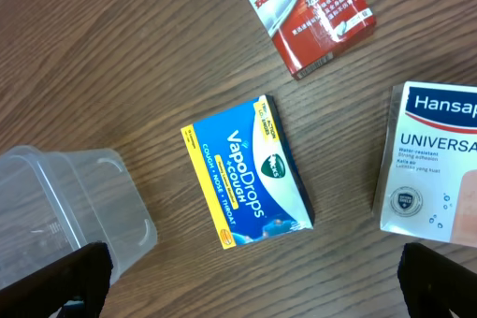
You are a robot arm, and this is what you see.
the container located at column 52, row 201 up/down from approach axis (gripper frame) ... 2 inches down.
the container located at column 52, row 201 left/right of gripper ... Left.
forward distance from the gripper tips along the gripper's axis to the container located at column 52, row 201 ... 4 inches.
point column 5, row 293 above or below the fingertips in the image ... Below.
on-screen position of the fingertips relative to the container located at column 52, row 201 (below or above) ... Below.
